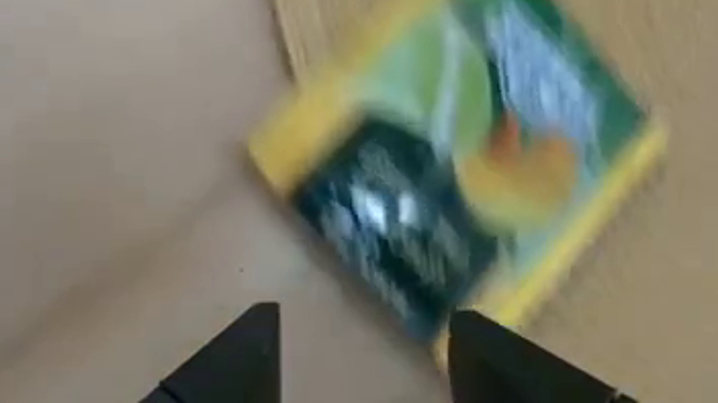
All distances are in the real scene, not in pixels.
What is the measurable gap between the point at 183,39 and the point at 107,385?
6.6 cm

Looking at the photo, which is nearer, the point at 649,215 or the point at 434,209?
the point at 434,209

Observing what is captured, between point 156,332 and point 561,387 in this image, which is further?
point 156,332

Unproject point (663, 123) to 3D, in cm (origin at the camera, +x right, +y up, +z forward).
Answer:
(7.1, 1.8, 16.1)

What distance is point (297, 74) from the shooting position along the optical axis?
13.1 centimetres

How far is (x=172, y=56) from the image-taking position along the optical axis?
4.86 inches

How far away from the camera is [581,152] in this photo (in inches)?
5.72

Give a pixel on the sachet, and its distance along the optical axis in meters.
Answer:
[457, 138], 0.134 meters

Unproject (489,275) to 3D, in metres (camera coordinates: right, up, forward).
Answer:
(0.026, -0.015, 0.136)

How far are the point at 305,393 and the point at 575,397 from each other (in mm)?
66

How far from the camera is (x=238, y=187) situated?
0.13 m

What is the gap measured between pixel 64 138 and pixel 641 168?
12.2cm

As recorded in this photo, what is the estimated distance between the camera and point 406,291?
13.0 cm

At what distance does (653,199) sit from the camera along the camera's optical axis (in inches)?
6.28

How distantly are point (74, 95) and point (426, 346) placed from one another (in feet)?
0.27

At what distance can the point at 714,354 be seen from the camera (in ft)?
0.54

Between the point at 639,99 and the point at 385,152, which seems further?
the point at 639,99

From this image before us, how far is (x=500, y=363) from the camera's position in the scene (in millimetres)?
86
